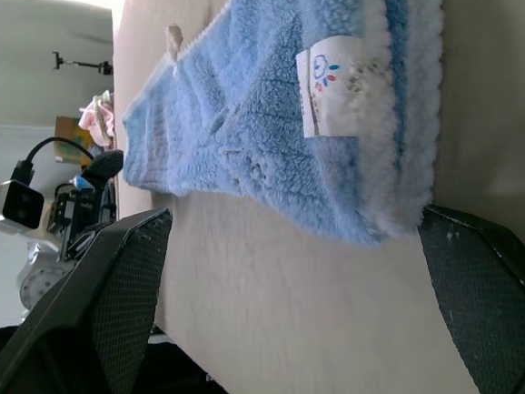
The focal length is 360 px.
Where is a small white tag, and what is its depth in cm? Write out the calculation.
Pixel: (332, 85)
Opposite edges: (327, 38), (333, 136)
Size in pixels = √((333 - 327)² + (136 - 38)²) = 98 px
True size ≈ 2.4 cm
Depth = focal length × true size / size in pixels = 360 × 2.4 / 98 = 8.8 cm
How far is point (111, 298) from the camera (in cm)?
6.3
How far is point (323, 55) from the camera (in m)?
0.087
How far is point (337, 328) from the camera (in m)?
0.144
